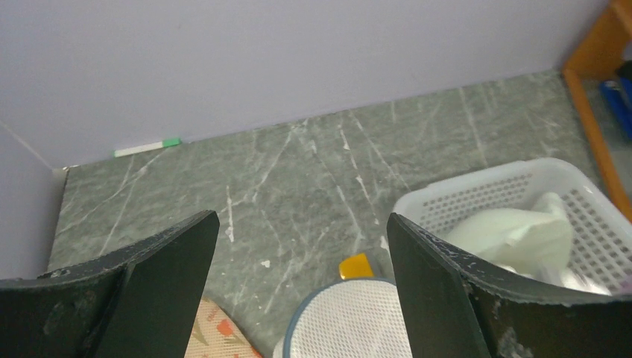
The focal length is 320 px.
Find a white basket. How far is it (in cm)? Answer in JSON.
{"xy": [507, 186], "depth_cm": 43.7}
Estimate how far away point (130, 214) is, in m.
0.525
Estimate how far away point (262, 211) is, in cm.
52.1
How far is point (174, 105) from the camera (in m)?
0.547
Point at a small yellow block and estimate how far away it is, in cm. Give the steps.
Pixel: (354, 268)
Endpoints: (339, 267), (370, 264)
Span in the image = √((370 − 339)² + (267 − 264)²) = 31 px
True span ≈ 4.3 cm
Depth = focal length × true span ÷ span in the image = 320 × 4.3 ÷ 31 = 44.4 cm
